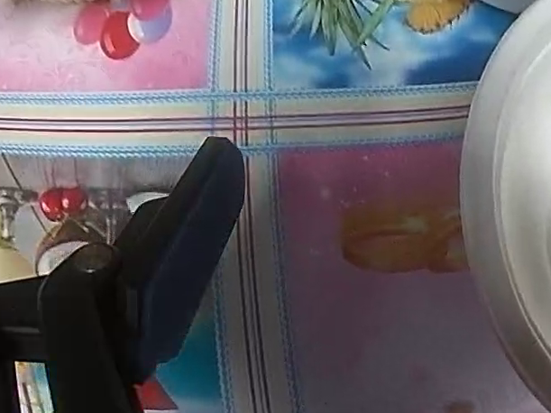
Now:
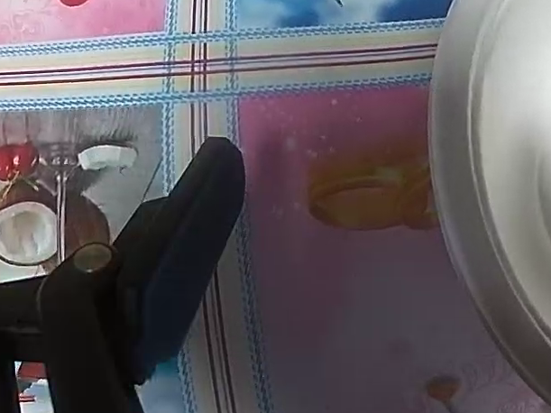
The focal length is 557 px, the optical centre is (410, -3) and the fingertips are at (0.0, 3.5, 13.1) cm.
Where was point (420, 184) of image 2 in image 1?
[443, 232]
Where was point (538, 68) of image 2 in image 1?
out of view
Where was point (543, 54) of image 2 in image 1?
out of view
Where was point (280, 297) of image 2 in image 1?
[316, 330]
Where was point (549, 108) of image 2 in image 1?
out of view
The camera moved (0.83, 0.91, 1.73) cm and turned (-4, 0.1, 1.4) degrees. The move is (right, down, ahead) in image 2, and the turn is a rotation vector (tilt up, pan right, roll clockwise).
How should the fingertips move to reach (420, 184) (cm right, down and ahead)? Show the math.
Same point in image 1: (443, 232)
Lens distortion: too large to triangulate
Estimated depth ≈ 14.4 cm
Right of the camera ≈ 0.3 cm
Down from the camera ≈ 5.0 cm
Offset = (right, down, depth) − fingertips = (0.3, 5.0, 14.4) − (0.0, 3.5, 13.1) = (0.3, 1.5, 1.3) cm
Would the fingertips close on that exact spot? no
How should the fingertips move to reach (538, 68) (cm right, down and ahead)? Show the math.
Same point in image 1: out of view, so can't triangulate
Estimated depth ≈ 14.4 cm
Right of the camera = (x − centre x) × depth ÷ focal length = (538 − 410) × 14.4 ÷ 557 = 3.3 cm
Down from the camera = (y − centre y) × depth ÷ focal length = (68 − (-3)) × 14.4 ÷ 557 = 1.8 cm
Offset = (right, down, depth) − fingertips = (3.3, 1.8, 14.4) − (0.0, 3.5, 13.1) = (3.3, -1.7, 1.3) cm
Would the fingertips close on that exact spot? no
